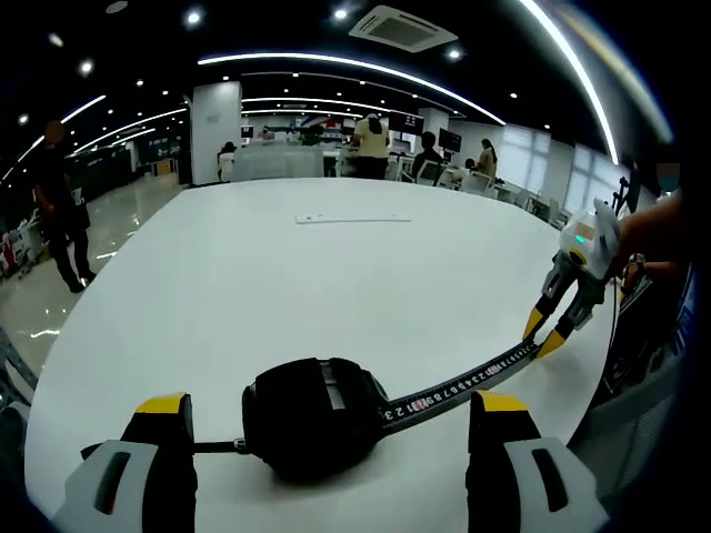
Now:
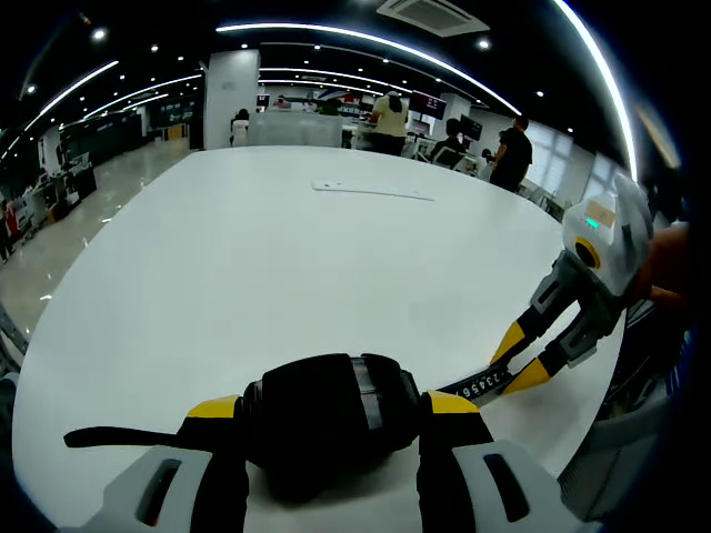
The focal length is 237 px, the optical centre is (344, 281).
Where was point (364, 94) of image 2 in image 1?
[345, 118]
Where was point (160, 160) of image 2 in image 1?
[151, 196]
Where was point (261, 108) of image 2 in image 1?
[246, 139]
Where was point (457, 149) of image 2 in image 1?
[438, 161]
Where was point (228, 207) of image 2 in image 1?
[221, 244]
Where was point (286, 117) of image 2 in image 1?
[270, 149]
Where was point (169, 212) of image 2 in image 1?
[167, 251]
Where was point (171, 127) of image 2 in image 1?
[160, 162]
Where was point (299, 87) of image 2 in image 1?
[281, 115]
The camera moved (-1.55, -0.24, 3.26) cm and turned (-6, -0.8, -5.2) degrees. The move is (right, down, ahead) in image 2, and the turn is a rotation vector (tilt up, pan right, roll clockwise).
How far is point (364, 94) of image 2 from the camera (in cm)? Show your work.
Match in image 1: (345, 118)
Lens distortion: too large to triangulate
Depth by eye ≈ 510.0 cm
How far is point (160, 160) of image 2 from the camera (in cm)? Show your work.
Match in image 1: (151, 196)
Lens distortion: too large to triangulate
Depth by eye ≈ 332.7 cm
